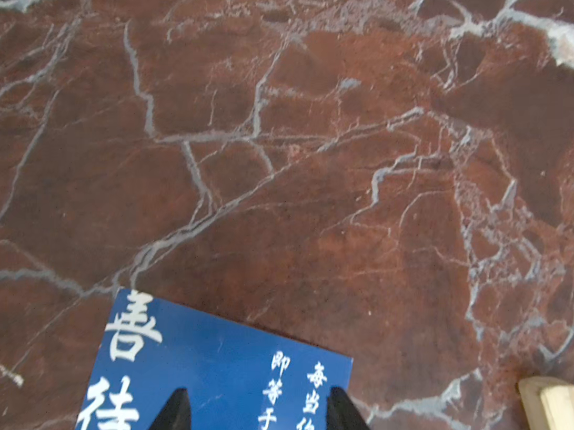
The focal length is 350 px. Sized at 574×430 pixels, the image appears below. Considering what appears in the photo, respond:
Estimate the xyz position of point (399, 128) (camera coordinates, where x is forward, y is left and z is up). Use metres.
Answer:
(0.162, -0.049, 0.037)

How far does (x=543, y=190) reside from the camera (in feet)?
0.540

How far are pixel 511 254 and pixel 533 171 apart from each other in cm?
3.7

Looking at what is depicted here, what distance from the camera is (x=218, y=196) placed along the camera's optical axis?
0.494 feet

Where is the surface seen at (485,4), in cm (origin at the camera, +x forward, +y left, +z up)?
(17.3, -9.3, 9.4)

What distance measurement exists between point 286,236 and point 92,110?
0.101 m

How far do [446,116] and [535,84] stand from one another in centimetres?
4.5

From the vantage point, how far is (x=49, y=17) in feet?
0.502

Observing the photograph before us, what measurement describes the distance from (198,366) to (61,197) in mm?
88

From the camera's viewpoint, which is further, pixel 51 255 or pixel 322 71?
pixel 322 71

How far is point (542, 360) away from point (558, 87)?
11.3 cm

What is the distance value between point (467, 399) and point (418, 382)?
0.068ft

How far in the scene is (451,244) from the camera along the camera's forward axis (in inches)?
6.21

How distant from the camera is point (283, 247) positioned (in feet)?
0.495

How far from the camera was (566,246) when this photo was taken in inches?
6.40

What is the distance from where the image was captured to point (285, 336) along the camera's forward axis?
147 millimetres

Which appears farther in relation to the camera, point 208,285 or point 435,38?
point 435,38

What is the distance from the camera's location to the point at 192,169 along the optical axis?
0.151 metres

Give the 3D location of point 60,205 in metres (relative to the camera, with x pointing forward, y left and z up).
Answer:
(0.144, 0.098, 0.004)

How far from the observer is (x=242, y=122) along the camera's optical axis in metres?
0.156
